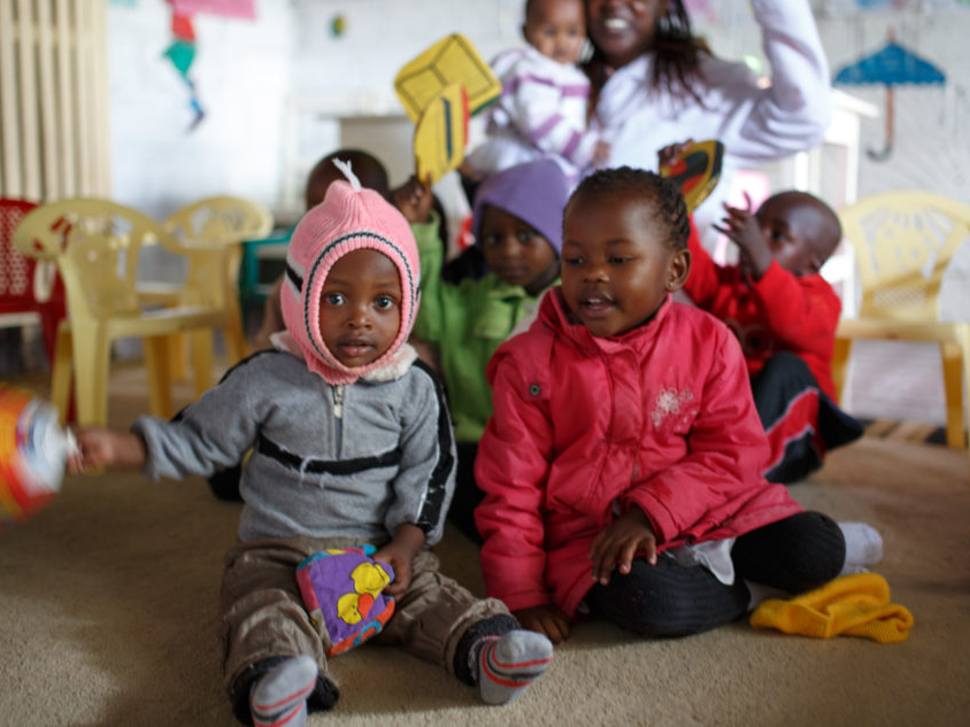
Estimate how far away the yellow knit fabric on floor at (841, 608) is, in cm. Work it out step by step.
Endpoints: (752, 612), (913, 622)
Real span ≈ 23.8 cm
Span in pixels = √((913 − 752)² + (622 − 612)²) = 161 px
Focal length ≈ 870 px
Distance from the camera = focal length × real span ÷ span in pixels = 870 × 23.8 ÷ 161 = 128.6 cm
